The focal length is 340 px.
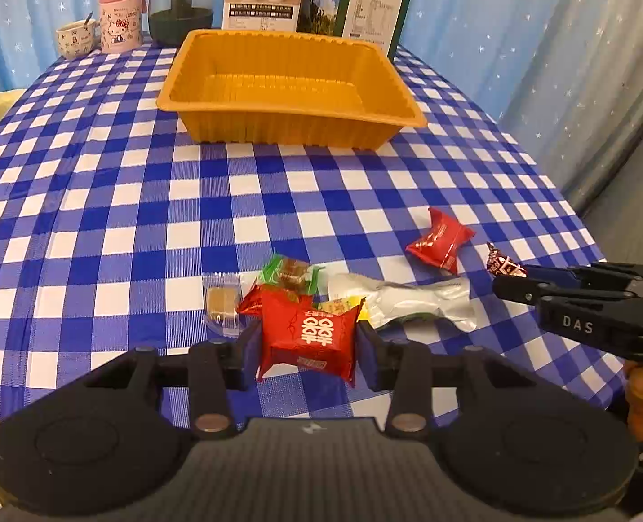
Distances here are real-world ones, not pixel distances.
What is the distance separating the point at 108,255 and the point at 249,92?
10.96 inches

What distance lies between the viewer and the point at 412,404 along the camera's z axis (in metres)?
0.068

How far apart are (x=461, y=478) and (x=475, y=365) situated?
1.71 inches

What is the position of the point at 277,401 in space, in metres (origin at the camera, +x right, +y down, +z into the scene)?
(-0.027, 0.088, 0.194)

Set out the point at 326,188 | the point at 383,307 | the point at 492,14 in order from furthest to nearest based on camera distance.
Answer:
1. the point at 492,14
2. the point at 326,188
3. the point at 383,307

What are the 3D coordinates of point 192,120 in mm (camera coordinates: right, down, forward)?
(-124, -135, 284)

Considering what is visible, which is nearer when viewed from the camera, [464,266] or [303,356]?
[303,356]

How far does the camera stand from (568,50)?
2.120 ft

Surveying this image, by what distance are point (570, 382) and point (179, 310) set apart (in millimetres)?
335

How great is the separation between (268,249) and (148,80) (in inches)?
13.59

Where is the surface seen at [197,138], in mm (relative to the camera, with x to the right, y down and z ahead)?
(-129, -126, 315)

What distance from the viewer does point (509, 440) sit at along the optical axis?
5.0cm

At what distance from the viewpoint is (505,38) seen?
2.287 feet

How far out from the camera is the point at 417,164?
1.210 ft

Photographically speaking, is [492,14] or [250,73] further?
[492,14]

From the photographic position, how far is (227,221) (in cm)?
26.8

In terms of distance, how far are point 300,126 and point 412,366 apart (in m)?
0.285

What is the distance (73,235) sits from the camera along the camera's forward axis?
0.742ft

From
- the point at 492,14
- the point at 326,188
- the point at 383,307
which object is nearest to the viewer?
the point at 383,307

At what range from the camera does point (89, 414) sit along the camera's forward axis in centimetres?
5.3

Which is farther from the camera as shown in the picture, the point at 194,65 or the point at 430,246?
the point at 194,65

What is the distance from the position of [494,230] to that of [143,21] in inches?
28.88

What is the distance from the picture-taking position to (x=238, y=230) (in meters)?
0.265
